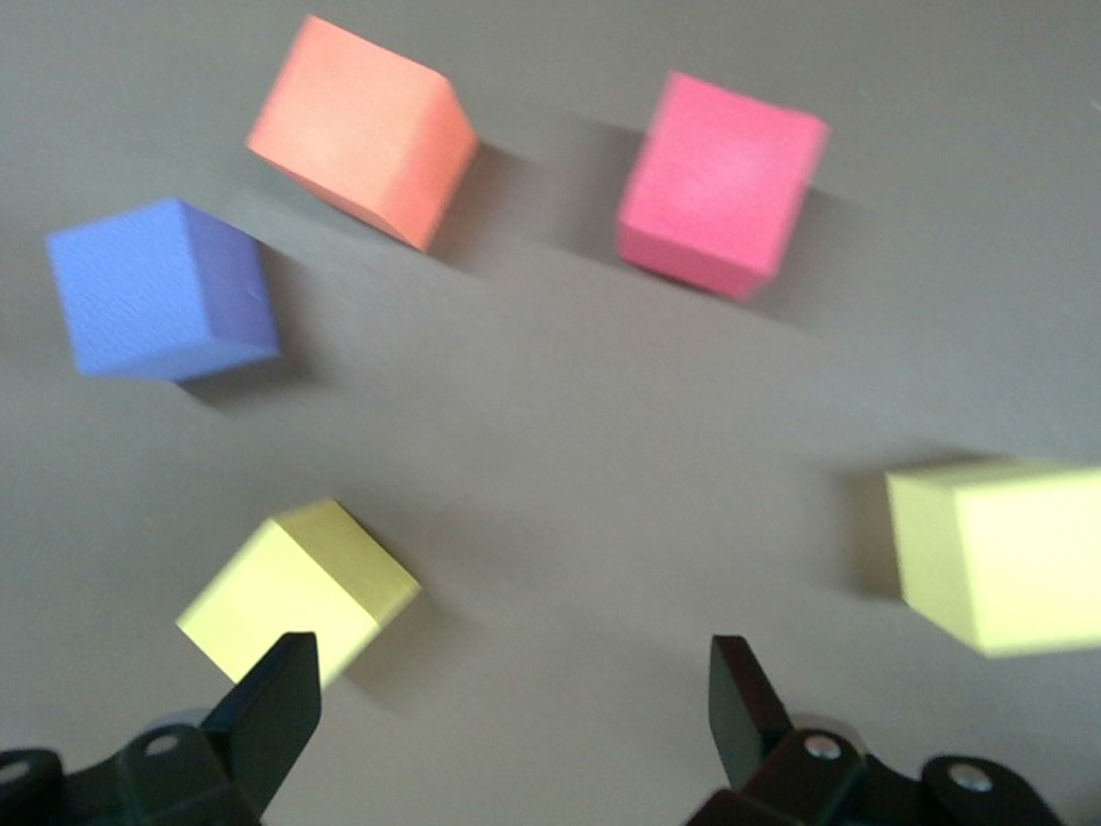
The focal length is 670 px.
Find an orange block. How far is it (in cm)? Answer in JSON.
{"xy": [365, 124], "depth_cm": 26.3}
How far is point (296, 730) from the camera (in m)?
0.139
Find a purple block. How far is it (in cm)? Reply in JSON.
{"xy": [162, 291], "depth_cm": 27.1}
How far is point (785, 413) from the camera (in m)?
0.309
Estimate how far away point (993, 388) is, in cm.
30.1
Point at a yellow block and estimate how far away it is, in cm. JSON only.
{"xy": [312, 572], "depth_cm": 26.8}
